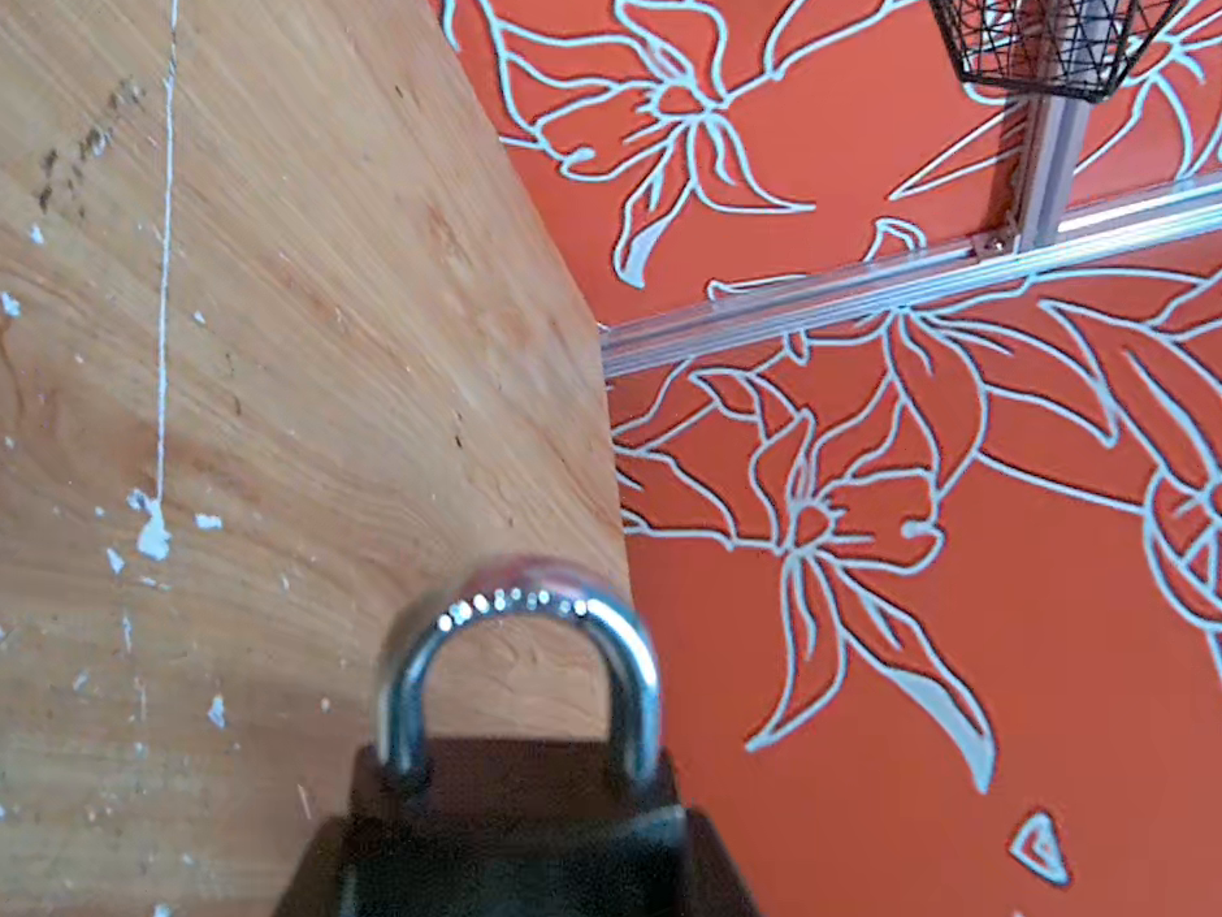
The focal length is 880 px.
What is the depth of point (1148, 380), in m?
0.713
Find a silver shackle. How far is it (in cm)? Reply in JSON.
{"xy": [547, 589], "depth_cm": 7.7}
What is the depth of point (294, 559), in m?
0.259
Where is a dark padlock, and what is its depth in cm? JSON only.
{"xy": [514, 843], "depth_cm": 8.0}
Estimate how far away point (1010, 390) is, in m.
0.751
